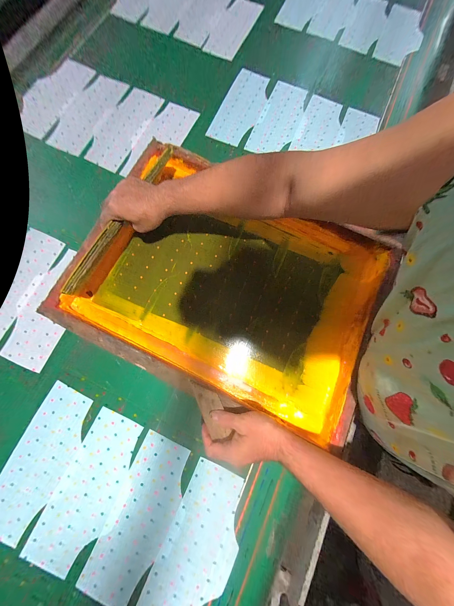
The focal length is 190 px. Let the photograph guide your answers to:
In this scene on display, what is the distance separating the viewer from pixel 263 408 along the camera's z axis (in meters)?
0.419

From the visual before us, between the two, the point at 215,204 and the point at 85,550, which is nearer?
the point at 215,204

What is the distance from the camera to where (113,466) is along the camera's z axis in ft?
1.305

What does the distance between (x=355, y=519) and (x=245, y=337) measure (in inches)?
12.12

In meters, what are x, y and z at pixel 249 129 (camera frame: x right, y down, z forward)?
(0.066, -0.512, 0.562)

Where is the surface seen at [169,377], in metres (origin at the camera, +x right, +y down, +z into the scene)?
(-0.117, 0.151, 0.385)

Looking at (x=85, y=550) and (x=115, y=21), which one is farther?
(x=115, y=21)

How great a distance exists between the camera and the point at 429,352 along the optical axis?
0.754 ft

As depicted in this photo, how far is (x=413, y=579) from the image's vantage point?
202 mm

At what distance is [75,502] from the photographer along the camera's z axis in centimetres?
38.6

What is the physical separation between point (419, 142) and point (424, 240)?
0.285ft

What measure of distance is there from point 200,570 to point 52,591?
0.912 ft

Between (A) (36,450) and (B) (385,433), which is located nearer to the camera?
(B) (385,433)

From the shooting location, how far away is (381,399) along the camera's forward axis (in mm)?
317

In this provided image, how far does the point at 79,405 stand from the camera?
0.416 m

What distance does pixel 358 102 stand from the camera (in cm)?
80.5

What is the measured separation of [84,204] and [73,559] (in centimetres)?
77.4

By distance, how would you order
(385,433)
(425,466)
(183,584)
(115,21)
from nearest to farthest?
(425,466), (385,433), (183,584), (115,21)

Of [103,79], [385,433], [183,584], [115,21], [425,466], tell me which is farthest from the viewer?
[115,21]

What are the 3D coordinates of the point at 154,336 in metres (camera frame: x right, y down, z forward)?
(-0.170, 0.079, 0.445)

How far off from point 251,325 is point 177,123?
632mm

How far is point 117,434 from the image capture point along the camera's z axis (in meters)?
0.408

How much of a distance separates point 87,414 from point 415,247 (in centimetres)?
62.9
